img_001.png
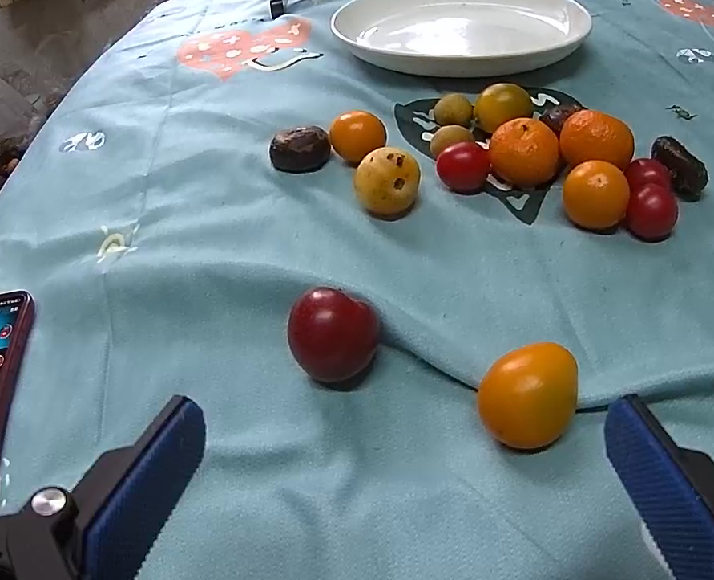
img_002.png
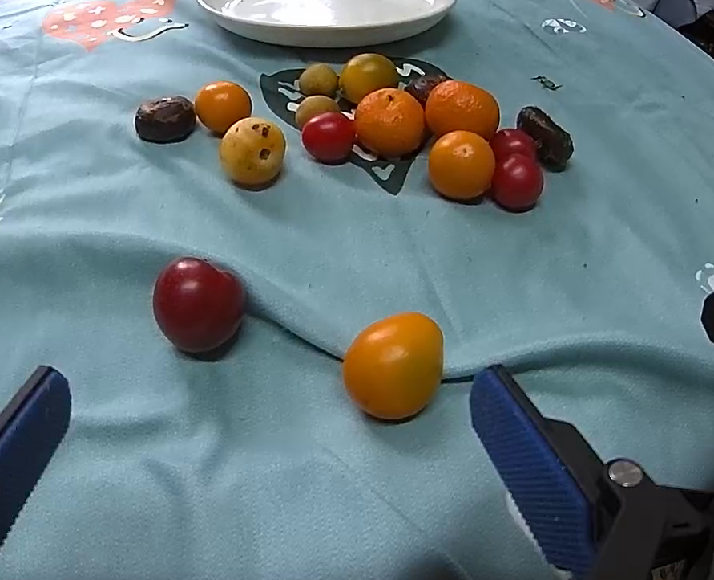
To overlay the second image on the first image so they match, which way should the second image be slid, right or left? Right.
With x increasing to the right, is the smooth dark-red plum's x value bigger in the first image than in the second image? Yes.
